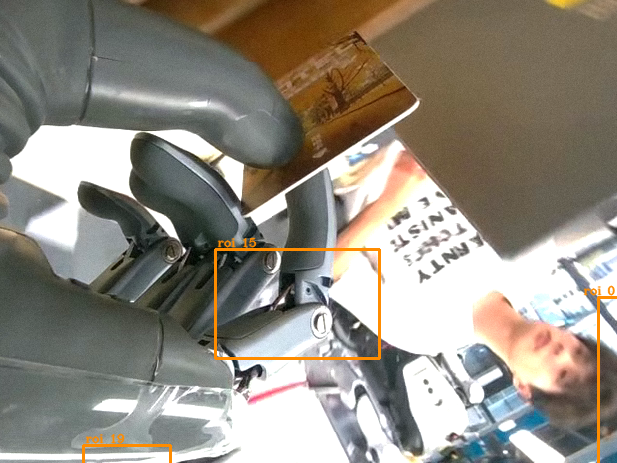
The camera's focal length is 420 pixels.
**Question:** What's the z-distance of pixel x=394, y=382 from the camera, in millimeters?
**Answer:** 1893 mm

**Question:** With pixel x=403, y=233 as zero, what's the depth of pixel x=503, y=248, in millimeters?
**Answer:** -812 mm

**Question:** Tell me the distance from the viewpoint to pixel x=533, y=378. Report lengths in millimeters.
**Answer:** 870 mm

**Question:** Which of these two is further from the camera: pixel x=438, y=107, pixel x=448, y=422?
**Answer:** pixel x=448, y=422

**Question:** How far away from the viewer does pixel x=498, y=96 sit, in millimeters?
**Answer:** 275 mm

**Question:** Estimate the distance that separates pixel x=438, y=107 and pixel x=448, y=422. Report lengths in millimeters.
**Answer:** 1845 mm

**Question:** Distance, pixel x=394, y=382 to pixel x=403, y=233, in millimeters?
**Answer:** 1102 mm

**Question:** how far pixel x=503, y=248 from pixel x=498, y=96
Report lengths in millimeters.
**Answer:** 109 mm

